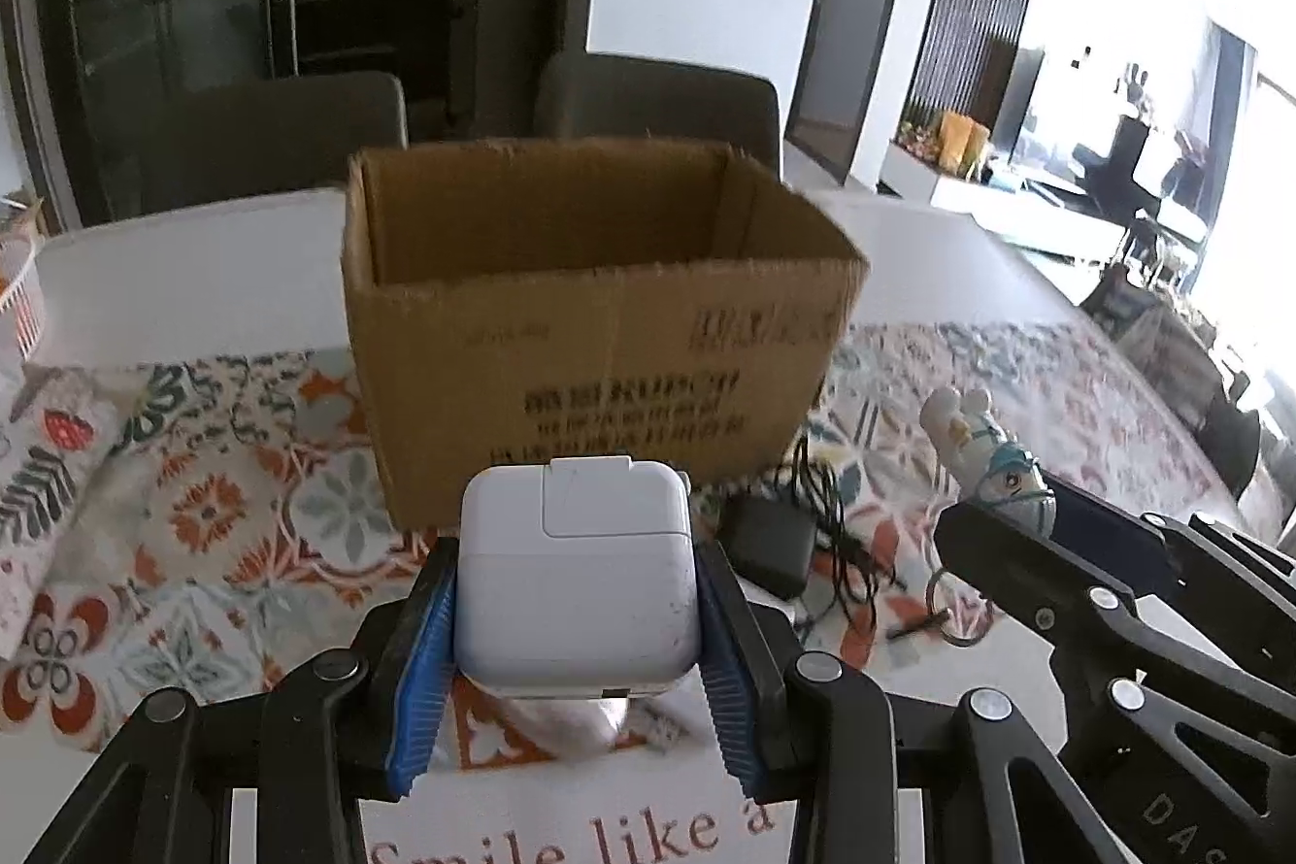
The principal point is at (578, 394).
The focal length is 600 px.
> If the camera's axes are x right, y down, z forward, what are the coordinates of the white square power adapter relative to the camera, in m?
(0.000, 0.030, 0.101)
